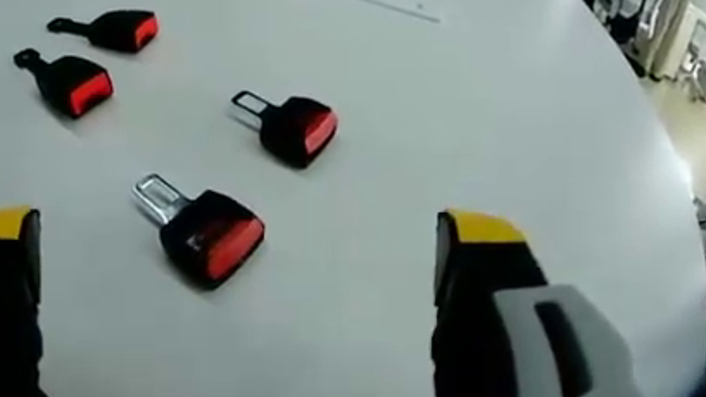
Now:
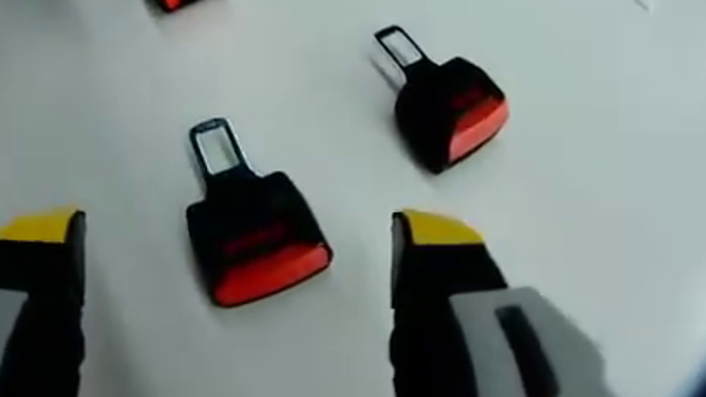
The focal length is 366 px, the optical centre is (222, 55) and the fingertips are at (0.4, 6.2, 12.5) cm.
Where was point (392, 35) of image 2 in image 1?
[243, 97]
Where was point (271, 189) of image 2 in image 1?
[208, 199]
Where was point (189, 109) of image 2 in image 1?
[119, 177]
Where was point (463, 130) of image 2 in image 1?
[310, 134]
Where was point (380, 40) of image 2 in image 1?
[236, 102]
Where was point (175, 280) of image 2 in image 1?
[166, 284]
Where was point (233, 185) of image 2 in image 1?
[182, 207]
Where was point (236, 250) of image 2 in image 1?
[201, 243]
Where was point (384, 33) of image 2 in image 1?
[237, 97]
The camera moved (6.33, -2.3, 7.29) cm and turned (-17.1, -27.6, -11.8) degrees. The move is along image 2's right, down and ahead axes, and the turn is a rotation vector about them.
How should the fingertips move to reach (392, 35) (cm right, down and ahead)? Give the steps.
Same point in image 1: (243, 97)
Lens distortion: too large to triangulate
Depth by eye ≈ 19.8 cm
Right of the camera ≈ 10.0 cm
Down from the camera ≈ -1.2 cm
Offset = (right, down, depth) - fingertips = (10.0, -1.2, 19.8) - (0.4, 6.2, 12.5) = (9.6, -7.4, 7.3) cm
Between the fingers? no
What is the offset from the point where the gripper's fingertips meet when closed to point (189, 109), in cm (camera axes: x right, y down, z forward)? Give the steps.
Same point in image 1: (119, 177)
Lens distortion: too large to triangulate
Depth by eye ≈ 20.1 cm
Right of the camera = (x - centre x) * depth / focal length = (189 - 222) * 20.1 / 366 = -1.8 cm
Down from the camera = (y - centre y) * depth / focal length = (109 - 55) * 20.1 / 366 = 3.0 cm
Offset = (right, down, depth) - fingertips = (-1.8, 3.0, 20.1) - (0.4, 6.2, 12.5) = (-2.2, -3.2, 7.6) cm
Between the fingers? no
